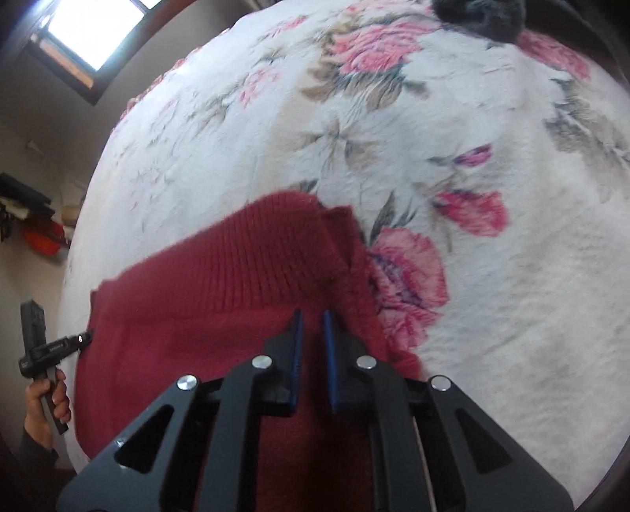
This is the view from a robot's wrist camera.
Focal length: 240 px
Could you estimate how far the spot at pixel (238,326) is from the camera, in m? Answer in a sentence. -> From where the picture was taken, the spot at pixel (238,326) is about 0.122 metres away.
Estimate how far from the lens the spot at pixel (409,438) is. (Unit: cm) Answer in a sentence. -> Relative to the camera, the spot at pixel (409,438) sits at a depth of 4.3 centimetres.
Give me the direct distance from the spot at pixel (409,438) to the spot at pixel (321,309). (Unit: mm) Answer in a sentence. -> The direct distance between the spot at pixel (409,438) and the spot at pixel (321,309) works out to 71 millimetres.
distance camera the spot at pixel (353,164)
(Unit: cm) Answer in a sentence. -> From where the picture was taken, the spot at pixel (353,164) is about 12.5 centimetres away.
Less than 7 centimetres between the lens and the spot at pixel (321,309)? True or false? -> false
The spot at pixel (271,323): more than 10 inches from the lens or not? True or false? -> false
